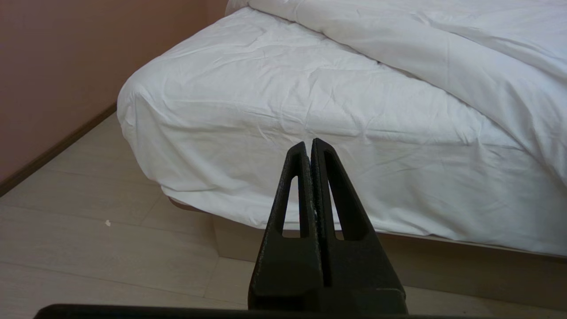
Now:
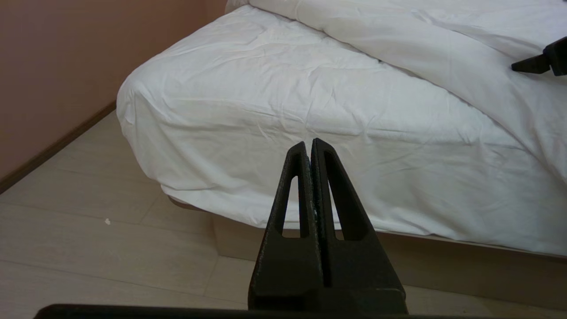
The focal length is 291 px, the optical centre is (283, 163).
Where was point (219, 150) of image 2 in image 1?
[219, 151]
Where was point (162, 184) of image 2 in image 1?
[162, 185]
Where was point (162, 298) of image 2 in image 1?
[163, 299]
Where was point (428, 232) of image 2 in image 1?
[427, 232]
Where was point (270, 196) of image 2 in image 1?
[270, 197]
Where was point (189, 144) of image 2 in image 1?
[189, 145]
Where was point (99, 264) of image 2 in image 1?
[99, 265]
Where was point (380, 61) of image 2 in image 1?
[379, 62]
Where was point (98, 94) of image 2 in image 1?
[99, 96]
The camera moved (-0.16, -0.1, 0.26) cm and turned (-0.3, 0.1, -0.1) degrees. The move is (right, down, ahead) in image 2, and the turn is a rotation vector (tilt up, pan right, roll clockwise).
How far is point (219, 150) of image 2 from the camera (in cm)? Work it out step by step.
Match in image 1: (219, 151)
Lens distortion: small
Without the rotation = (219, 151) rotated by (0.3, -0.1, 0.1) degrees = (218, 149)
Disparity in x = 218 - 219 = -1 px, too small to triangulate
Depth ~ 57.2 cm
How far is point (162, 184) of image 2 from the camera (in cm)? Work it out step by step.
Match in image 1: (162, 185)
Lens distortion: small
Without the rotation = (162, 185) rotated by (0.3, -0.1, 0.1) degrees = (161, 183)
Disparity in x = 161 - 162 = -1 px, too small to triangulate
Depth ~ 64.5 cm
